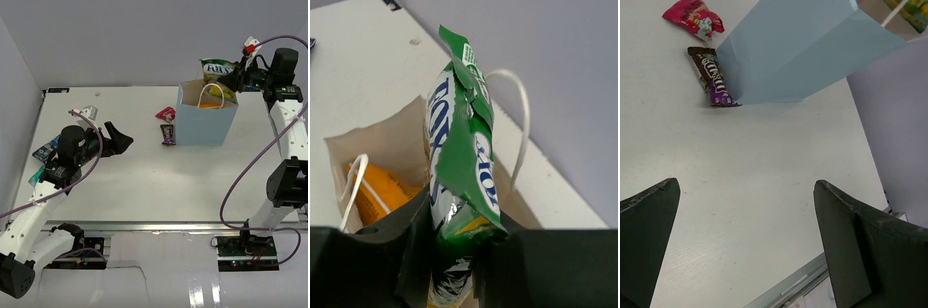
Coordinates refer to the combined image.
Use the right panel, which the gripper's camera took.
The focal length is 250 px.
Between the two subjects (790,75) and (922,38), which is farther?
(922,38)

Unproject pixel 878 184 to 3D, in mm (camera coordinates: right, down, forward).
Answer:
(303, 89, 756)

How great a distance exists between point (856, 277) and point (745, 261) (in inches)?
14.31

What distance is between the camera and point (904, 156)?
75.7 cm

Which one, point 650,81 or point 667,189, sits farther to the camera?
point 650,81

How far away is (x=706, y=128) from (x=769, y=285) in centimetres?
29.6

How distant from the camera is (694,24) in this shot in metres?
0.432

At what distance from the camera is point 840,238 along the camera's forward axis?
10.5 cm

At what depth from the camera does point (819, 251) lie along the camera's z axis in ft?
1.751

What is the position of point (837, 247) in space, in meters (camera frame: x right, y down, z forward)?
(0.027, 0.040, 0.108)

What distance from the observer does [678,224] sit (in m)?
0.359

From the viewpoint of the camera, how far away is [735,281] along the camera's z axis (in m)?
0.396

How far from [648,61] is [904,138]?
26.93 inches

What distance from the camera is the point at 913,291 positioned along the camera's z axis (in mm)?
62

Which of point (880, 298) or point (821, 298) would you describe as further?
point (821, 298)

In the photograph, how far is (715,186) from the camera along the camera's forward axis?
412 millimetres

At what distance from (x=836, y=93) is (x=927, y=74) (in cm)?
23.0
